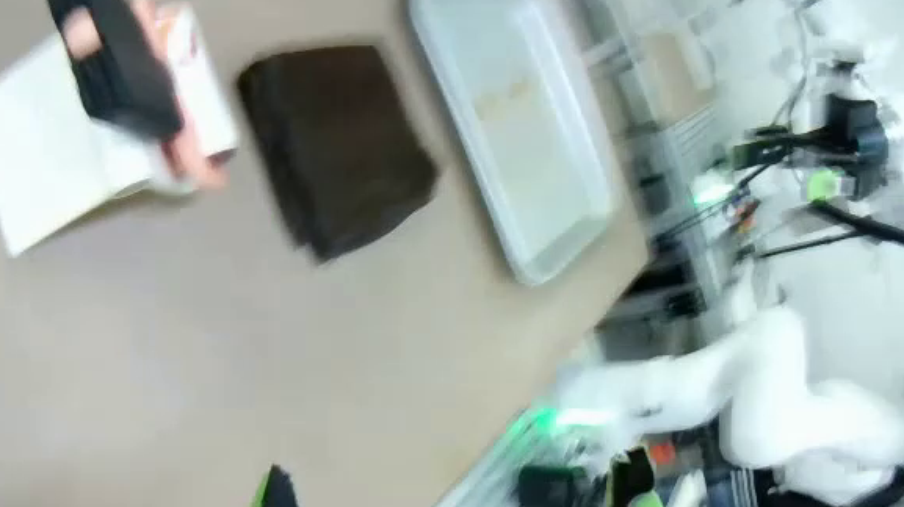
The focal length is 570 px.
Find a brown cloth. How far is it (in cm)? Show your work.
Position in the image: (351, 172)
Edges: (292, 52), (380, 237)
Size in pixels = sqrt((380 - 292)**2 + (237 - 52)**2) = 205 px
Real size ~ 17.6 cm
Depth = focal length * real size / size in pixels = 570 * 17.6 / 205 = 48.9 cm
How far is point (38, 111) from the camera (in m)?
0.27
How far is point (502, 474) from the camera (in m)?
0.80
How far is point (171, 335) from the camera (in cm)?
35.4
